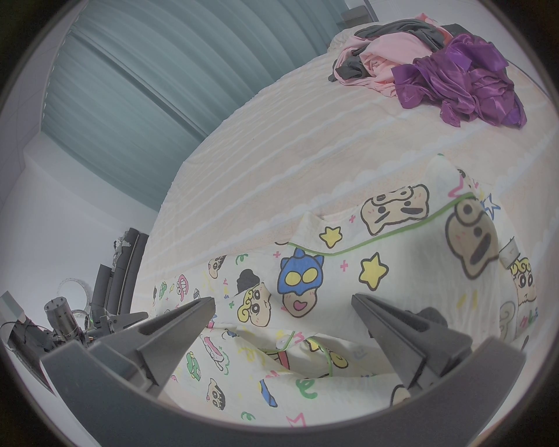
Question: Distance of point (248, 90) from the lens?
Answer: 984 mm.

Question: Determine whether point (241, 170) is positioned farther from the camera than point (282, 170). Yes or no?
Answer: Yes.

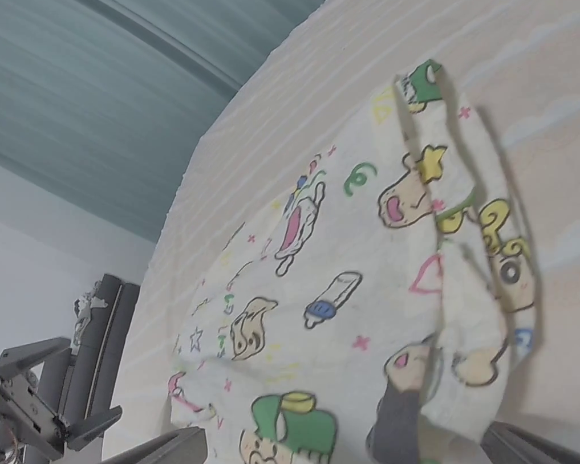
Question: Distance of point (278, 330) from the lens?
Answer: 158 mm.

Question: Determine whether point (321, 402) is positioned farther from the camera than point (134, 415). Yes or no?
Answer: No.

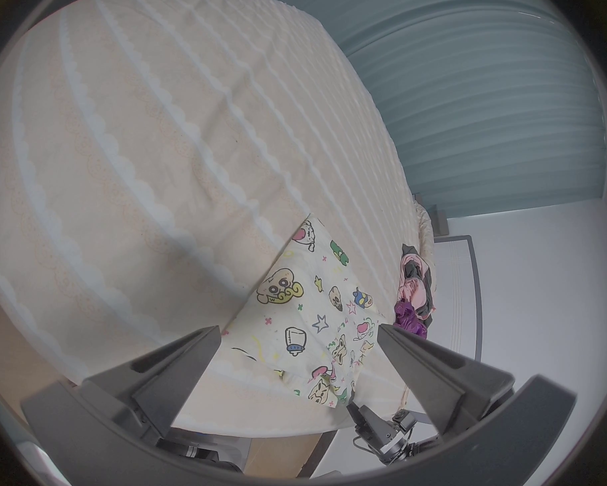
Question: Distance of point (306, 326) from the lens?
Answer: 179 mm.

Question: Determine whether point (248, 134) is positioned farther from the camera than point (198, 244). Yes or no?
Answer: Yes.

